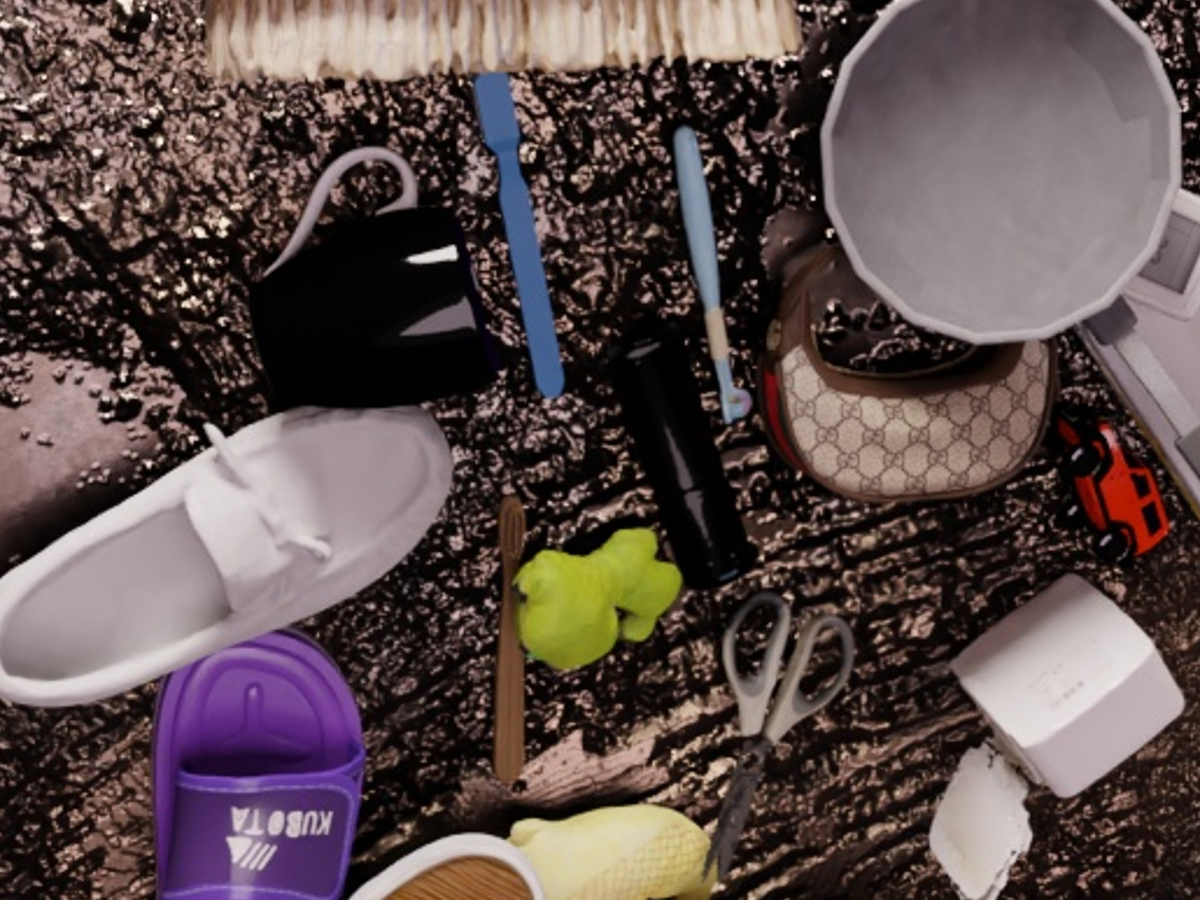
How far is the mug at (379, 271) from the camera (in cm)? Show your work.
Edges: (374, 149), (374, 409)
Real size parallel to the image plane ≈ 12.0 cm
Size in pixels = 409 - 149 = 260 px
Focal length ≈ 2140 px
Depth = focal length * real size / size in pixels = 2140 * 12.0 / 260 = 98.8 cm
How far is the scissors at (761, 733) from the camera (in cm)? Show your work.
Edges: (789, 604), (710, 888)
Real size parallel to the image plane ≈ 16.4 cm
Size in pixels = sqrt((789 - 710)^2 + (888 - 604)^2) = 295 px
Depth = focal length * real size / size in pixels = 2140 * 16.4 / 295 = 119.0 cm
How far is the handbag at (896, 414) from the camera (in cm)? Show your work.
Edges: (769, 326), (1036, 449)
Real size parallel to the image plane ≈ 15.3 cm
Size in pixels = sqrt((1036 - 769)^2 + (449 - 326)^2) = 294 px
Depth = focal length * real size / size in pixels = 2140 * 15.3 / 294 = 111.4 cm
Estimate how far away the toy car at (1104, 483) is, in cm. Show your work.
Edges: (1076, 407), (1116, 562)
Real size parallel to the image plane ≈ 8.9 cm
Size in pixels = sqrt((1116 - 1076)^2 + (562 - 407)^2) = 160 px
Depth = focal length * real size / size in pixels = 2140 * 8.9 / 160 = 119.0 cm
